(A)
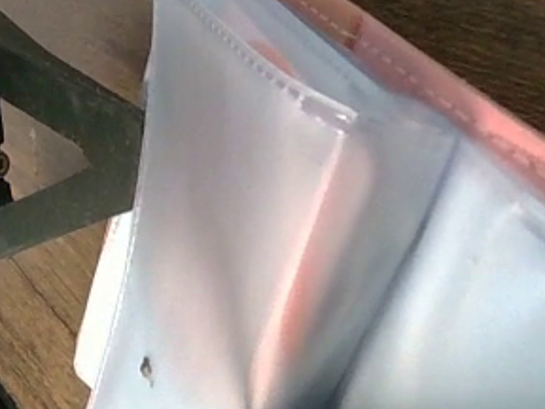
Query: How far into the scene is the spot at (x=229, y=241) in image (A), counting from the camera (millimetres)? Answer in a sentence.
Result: I'd say 99 mm.
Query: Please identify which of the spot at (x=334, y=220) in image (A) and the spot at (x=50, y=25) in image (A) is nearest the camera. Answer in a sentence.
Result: The spot at (x=334, y=220) in image (A) is closer.
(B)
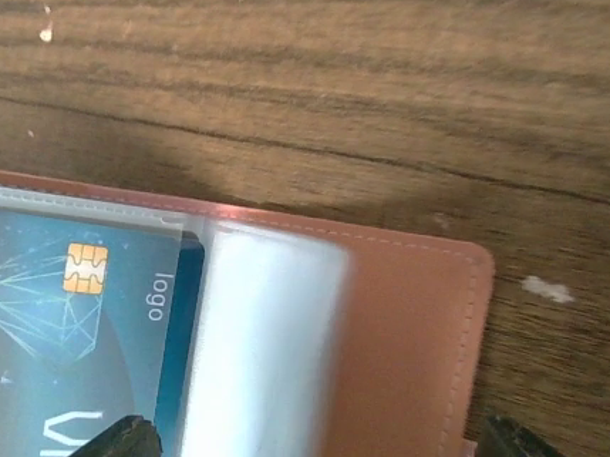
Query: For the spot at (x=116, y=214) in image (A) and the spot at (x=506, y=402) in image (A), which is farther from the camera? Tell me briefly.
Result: the spot at (x=116, y=214) in image (A)
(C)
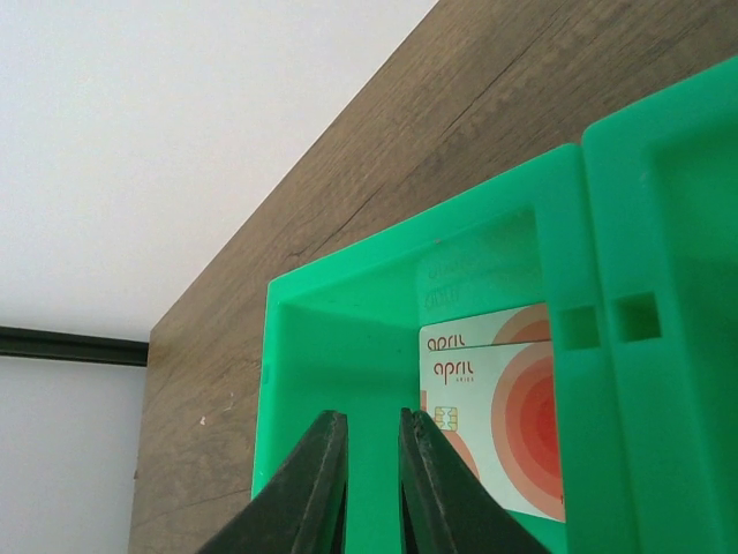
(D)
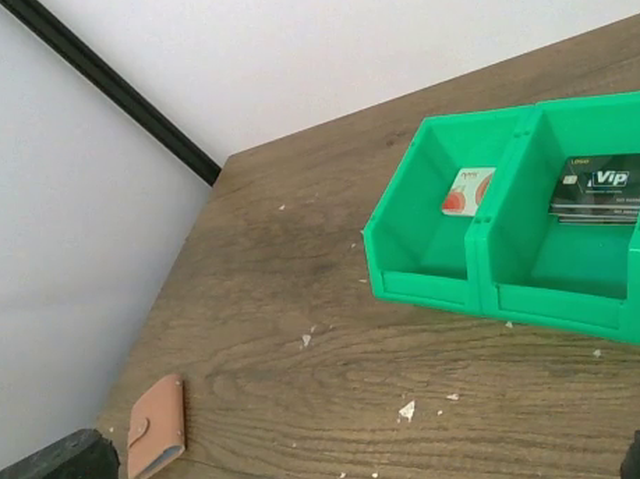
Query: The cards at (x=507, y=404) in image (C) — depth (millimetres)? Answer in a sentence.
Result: It's roughly 156 mm from the lens.
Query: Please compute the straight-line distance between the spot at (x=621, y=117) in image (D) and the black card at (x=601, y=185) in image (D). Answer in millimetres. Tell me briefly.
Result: Close to 55 mm.
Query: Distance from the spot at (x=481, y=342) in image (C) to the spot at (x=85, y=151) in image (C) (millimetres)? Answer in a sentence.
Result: I'd say 318 mm.
